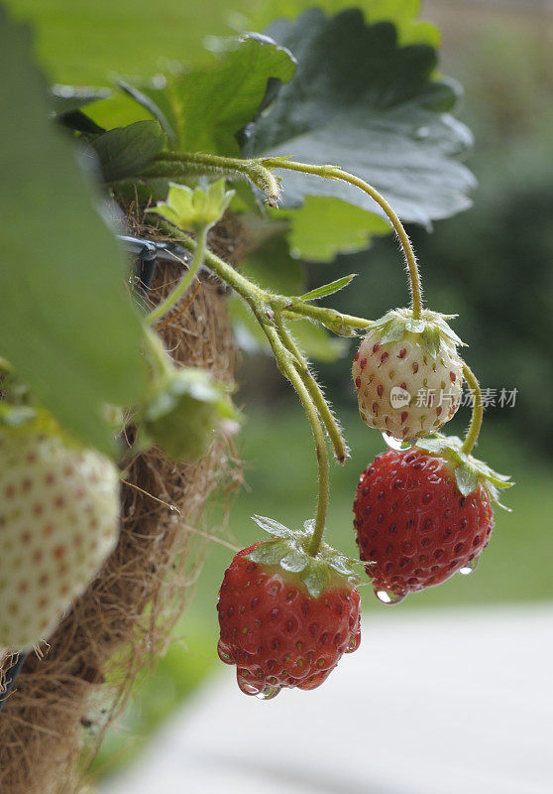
Q: will need to grip the unripe white strawberry at (408, 374), how wide is it
Tell me briefly.
A: That'd be about 20 millimetres.
Q: Grasp planning: width of the red strawberry at (284, 620)? Tell me briefly.
A: Probably around 30 millimetres.
Q: What is the longest measurement of the strawberry stem at (313, 422)? Tell me briefly.
A: It comes to about 45 millimetres.
Q: Ignore everything else; how wide is the red ripe berry with seeds at (421, 519)? Tell me briefly.
A: About 31 millimetres across.
